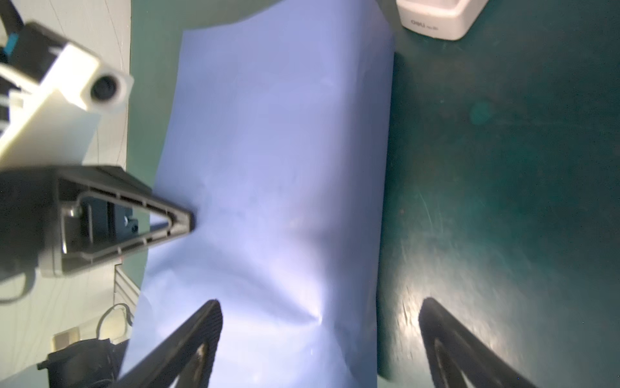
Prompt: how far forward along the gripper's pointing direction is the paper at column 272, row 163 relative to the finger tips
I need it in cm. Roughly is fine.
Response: 6 cm

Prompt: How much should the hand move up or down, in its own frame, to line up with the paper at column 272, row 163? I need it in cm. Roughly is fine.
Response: 4 cm up

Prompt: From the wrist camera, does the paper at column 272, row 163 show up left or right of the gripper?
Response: left

